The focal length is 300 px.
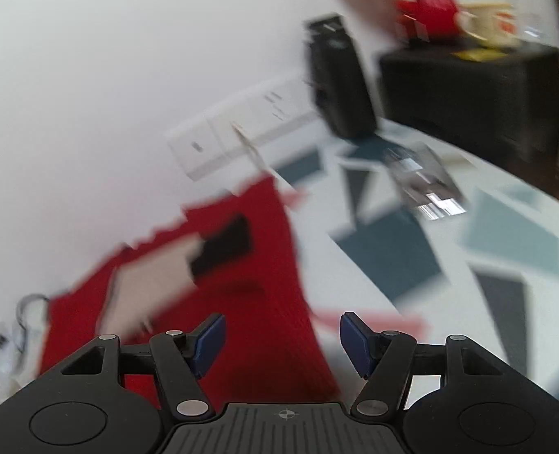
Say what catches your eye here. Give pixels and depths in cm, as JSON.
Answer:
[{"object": "black box", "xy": [338, 79], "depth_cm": 49.3}]

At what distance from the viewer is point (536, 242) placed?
0.788 feet

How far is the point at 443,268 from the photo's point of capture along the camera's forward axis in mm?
278

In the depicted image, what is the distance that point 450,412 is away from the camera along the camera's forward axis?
0.158 ft

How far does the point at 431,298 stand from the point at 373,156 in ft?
0.995

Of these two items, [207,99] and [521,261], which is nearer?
[521,261]

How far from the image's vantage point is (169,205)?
60.6cm

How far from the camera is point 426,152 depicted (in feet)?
1.405

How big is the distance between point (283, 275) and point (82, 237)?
50.0cm

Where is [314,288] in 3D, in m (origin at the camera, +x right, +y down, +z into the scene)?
(0.038, 0.067, 0.332)

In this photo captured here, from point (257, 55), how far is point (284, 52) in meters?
0.052

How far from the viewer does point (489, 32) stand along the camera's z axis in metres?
0.330

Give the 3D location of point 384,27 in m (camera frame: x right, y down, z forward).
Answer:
(0.223, -0.434, 0.533)

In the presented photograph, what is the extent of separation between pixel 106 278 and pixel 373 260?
1.461ft

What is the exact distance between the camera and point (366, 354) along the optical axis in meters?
0.093

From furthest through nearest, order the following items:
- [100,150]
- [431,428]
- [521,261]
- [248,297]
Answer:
[100,150] → [248,297] → [521,261] → [431,428]

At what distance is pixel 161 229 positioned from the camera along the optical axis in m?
0.594

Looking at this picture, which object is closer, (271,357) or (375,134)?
(271,357)
